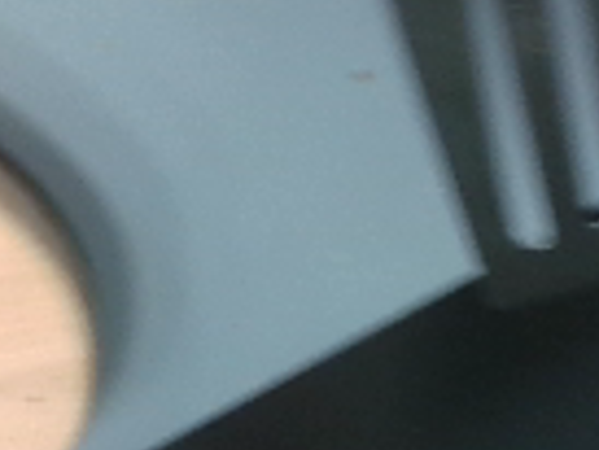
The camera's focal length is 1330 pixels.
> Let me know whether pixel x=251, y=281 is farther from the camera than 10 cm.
yep
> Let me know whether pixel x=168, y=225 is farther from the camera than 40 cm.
nope
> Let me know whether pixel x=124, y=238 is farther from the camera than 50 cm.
nope
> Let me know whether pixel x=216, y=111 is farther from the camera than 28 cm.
nope
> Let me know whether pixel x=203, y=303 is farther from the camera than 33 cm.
nope
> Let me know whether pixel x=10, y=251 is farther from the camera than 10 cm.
yep
